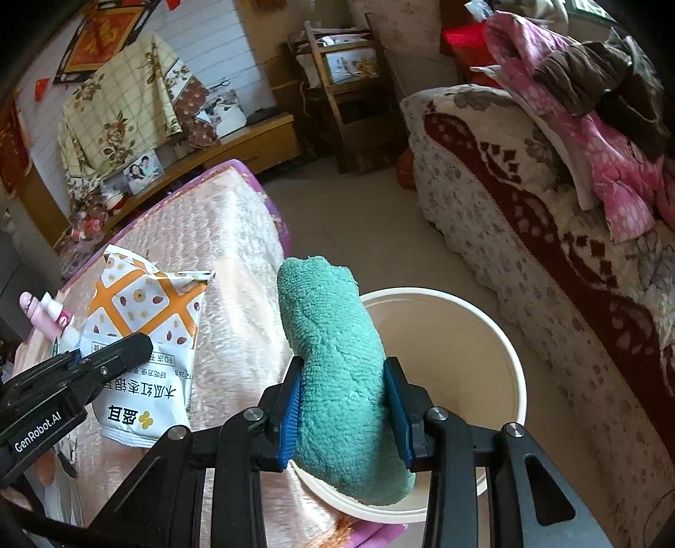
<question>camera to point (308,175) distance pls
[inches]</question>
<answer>Approx. 56.2in</answer>
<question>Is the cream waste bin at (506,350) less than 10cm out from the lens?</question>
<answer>No</answer>
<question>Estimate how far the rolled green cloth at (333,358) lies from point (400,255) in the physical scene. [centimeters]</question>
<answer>Approx. 81.1cm</answer>
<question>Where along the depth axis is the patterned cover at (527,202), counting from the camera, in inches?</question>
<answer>Approx. 13.6in</answer>
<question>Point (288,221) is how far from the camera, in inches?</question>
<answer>Approx. 46.0in</answer>
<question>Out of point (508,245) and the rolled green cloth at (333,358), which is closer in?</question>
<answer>The rolled green cloth at (333,358)</answer>
